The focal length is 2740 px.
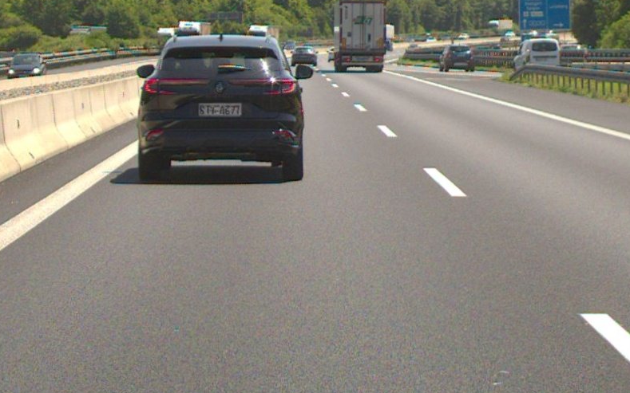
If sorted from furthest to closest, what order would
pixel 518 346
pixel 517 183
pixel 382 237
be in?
pixel 517 183 > pixel 382 237 > pixel 518 346

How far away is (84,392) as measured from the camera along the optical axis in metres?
11.8

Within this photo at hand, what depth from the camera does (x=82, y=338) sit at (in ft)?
45.5

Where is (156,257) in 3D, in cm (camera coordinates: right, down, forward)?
(-109, 41, 1888)

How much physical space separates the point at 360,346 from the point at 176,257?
5465mm

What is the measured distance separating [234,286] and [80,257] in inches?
90.2

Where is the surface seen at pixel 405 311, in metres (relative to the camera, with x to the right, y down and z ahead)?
(0.50, 0.64, 15.26)

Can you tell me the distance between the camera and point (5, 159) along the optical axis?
28.6 meters

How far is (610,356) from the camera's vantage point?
12928 mm

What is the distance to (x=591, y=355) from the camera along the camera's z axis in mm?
13080

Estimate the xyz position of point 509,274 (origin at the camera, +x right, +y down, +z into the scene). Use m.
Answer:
(1.21, 0.48, 17.06)

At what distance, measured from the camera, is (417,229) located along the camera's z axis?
21768mm

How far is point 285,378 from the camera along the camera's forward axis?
12343 millimetres

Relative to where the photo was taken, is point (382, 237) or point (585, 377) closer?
point (585, 377)

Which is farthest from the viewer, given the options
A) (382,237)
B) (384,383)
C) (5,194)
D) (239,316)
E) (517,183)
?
(517,183)

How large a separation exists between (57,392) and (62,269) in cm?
628

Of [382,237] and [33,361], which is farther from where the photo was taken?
[382,237]

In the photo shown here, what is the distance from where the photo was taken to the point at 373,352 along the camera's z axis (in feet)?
43.6

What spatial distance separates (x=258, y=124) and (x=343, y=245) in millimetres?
8324

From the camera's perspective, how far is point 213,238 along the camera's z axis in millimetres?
20572

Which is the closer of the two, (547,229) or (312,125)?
(547,229)

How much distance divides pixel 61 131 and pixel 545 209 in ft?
39.6

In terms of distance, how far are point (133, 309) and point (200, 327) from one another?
1104 mm
